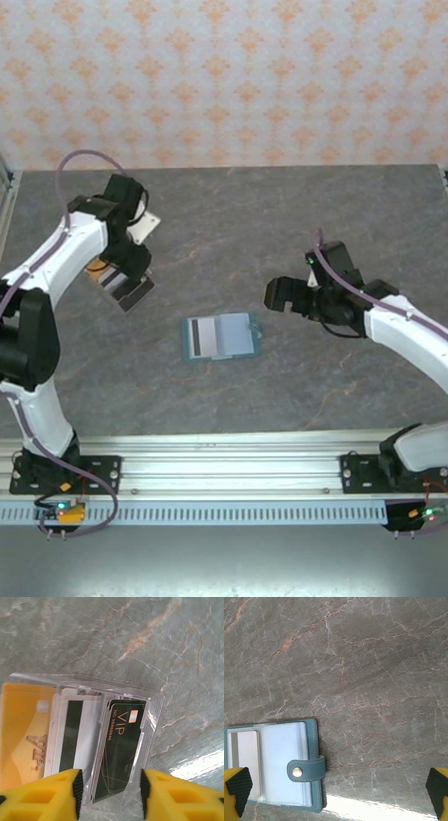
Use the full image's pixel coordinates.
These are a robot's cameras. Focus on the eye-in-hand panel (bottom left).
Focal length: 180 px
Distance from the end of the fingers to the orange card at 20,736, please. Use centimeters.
8.4 cm
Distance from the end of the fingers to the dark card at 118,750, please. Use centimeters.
5.9 cm
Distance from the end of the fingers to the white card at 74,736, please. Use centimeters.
5.6 cm
